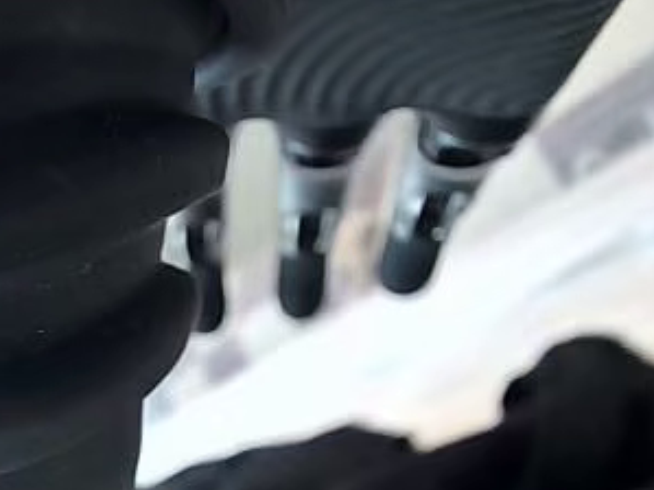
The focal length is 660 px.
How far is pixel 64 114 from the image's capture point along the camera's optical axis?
2.04 inches

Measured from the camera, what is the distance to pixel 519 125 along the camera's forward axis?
0.376 ft

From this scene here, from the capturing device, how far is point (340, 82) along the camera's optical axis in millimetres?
96

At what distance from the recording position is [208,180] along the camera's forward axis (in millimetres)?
65

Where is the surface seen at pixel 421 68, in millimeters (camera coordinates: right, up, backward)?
(12, 23, -95)

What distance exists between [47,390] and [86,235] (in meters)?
0.01

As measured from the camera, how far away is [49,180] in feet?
0.16

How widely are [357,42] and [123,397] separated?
0.05 meters

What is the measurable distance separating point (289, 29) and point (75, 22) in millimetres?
35

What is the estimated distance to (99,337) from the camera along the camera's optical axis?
61 millimetres

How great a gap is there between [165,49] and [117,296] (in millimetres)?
23

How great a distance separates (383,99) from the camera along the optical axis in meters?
0.10

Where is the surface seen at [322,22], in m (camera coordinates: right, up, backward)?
(-0.001, 0.026, -0.083)

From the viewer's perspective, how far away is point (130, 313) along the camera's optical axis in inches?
2.50

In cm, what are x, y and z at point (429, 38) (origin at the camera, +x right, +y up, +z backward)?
(1.2, 2.5, -8.9)

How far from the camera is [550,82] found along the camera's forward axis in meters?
0.10
